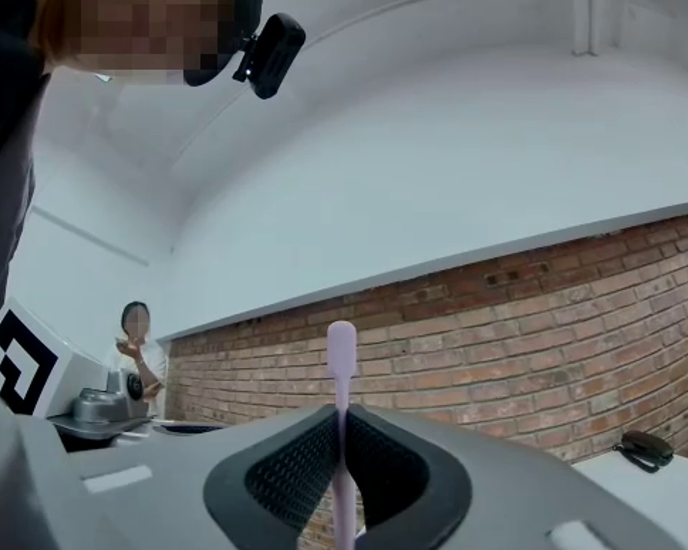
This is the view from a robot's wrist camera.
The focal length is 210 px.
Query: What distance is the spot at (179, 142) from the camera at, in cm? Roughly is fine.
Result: Approx. 167 cm.
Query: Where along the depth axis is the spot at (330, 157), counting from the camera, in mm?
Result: Approx. 1103 mm.
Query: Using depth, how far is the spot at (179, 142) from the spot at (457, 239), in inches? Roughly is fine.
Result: Approx. 100 in.
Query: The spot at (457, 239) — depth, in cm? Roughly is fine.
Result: Approx. 61 cm.
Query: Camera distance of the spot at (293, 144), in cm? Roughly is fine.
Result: Approx. 140 cm.
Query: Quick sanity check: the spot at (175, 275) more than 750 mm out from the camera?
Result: Yes.
